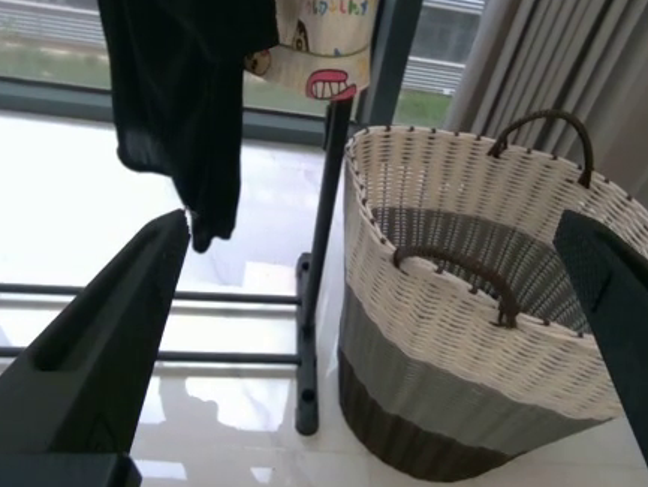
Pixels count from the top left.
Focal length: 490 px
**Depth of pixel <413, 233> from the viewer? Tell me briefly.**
Somewhere near 89.6 centimetres.

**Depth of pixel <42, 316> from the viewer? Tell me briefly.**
Somewhere near 97.6 centimetres.

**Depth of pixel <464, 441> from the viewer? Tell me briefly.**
Somewhere near 71.7 centimetres.

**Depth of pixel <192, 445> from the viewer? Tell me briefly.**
Somewhere near 83.3 centimetres.

